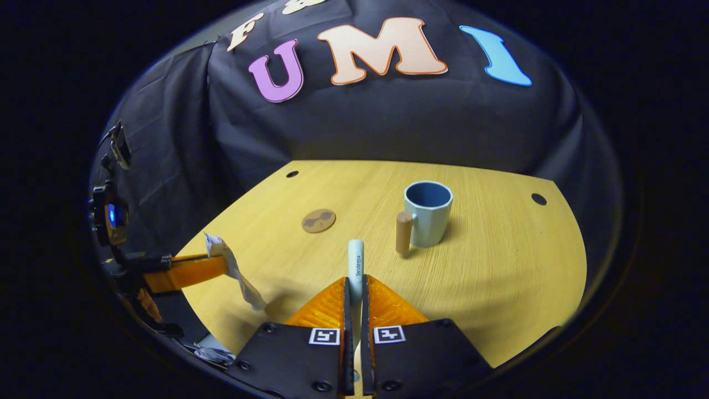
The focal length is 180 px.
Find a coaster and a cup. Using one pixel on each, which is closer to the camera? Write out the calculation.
Coaster: at (318, 219), depth ≈ 40.9 cm
Cup: at (422, 220), depth ≈ 25.3 cm
Depths: 25.3 < 40.9
Closer: cup
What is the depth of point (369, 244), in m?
0.32
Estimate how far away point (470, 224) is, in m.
0.30
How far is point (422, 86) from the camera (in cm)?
37.1
